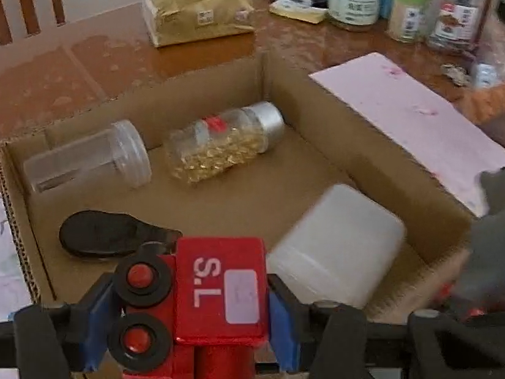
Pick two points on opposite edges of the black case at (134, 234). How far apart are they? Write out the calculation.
True size ≈ 8.7 cm
Endpoints: (58, 234), (181, 234)
Size in pixels = 181 − 58 = 123 px
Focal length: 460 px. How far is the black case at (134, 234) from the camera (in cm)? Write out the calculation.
Distance = focal length × true size ÷ size in pixels = 460 × 8.7 ÷ 123 = 32.5 cm
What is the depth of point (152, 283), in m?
0.134
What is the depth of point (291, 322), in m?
0.105
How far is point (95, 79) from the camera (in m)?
0.506
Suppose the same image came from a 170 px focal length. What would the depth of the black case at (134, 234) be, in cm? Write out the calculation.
Distance = focal length × true size ÷ size in pixels = 170 × 8.7 ÷ 123 = 12.0 cm
